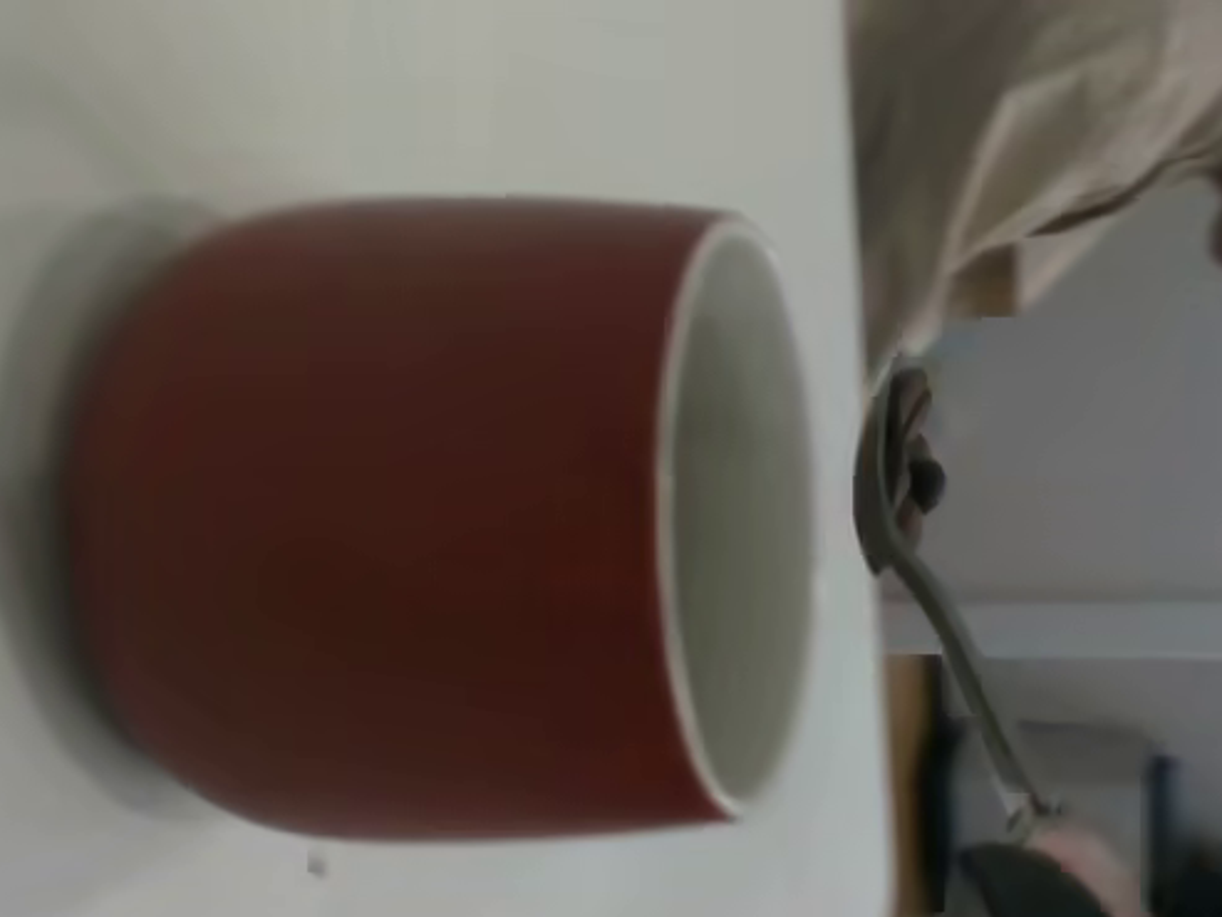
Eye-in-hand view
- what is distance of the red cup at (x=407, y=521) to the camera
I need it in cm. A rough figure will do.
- Somewhere near 19 centimeters.
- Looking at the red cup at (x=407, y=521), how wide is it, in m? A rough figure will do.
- roughly 0.12 meters
